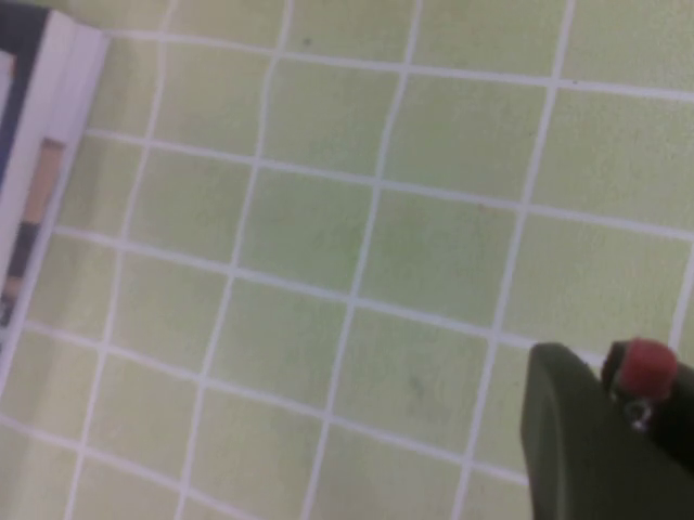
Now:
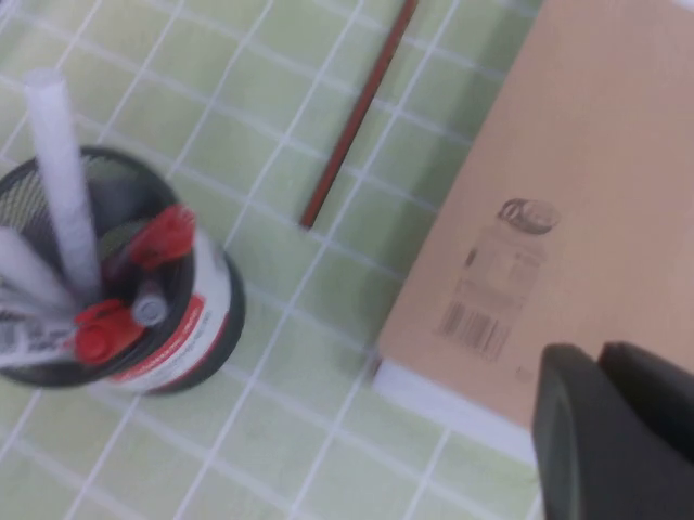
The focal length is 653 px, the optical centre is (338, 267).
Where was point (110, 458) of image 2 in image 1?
out of view
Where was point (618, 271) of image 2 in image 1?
out of view
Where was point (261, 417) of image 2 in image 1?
out of view
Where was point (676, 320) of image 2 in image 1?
out of view
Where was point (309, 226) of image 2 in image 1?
out of view
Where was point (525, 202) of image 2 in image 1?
out of view
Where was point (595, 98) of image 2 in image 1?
out of view
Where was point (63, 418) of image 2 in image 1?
out of view
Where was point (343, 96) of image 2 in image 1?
out of view
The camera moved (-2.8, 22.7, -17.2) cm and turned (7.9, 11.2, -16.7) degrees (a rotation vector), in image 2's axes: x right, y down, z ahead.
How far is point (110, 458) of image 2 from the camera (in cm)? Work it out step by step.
Match in image 1: out of view, so can't triangulate
Depth by eye ≈ 32.2 cm
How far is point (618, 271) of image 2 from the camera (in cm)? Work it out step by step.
Match in image 1: out of view, so can't triangulate
Depth by eye ≈ 28.9 cm
